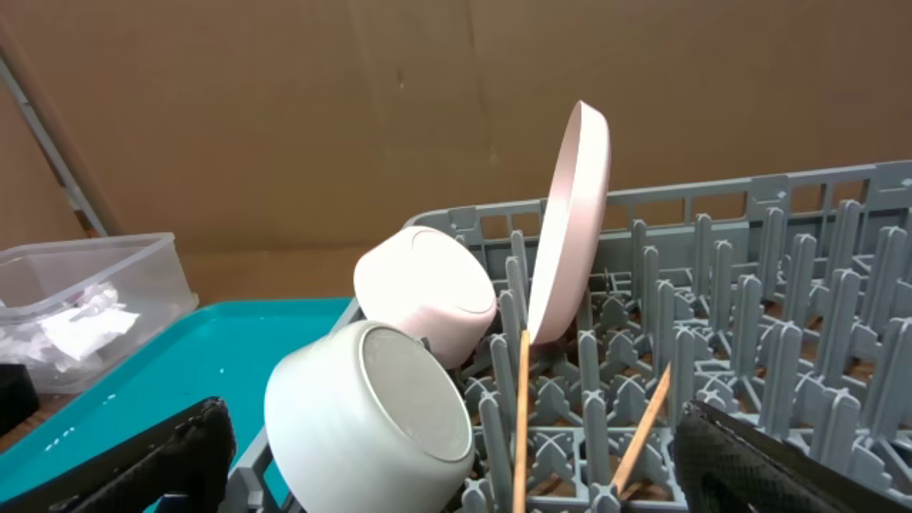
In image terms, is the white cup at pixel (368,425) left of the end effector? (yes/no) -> Yes.
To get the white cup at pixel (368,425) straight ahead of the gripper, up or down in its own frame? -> Down.
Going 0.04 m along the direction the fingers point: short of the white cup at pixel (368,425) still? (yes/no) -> Yes.
